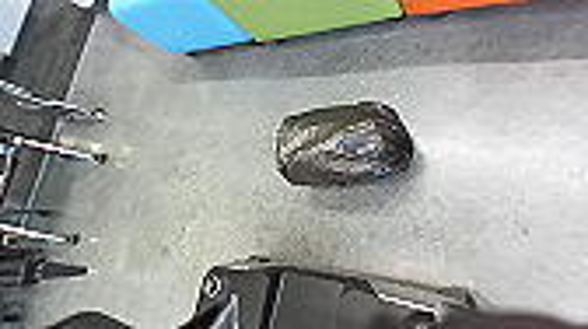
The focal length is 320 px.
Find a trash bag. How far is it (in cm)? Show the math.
Position in the image: (348, 152)
Edge pixels: (278, 152), (407, 136)
Size in the image = √((407 − 278)² + (152 − 136)²) = 130 px
Real size ≈ 33.8 cm
Depth = focal length × real size / size in the image = 320 × 33.8 / 130 = 83.2 cm
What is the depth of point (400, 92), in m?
0.987
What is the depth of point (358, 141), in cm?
78.6
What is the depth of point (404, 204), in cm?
89.9
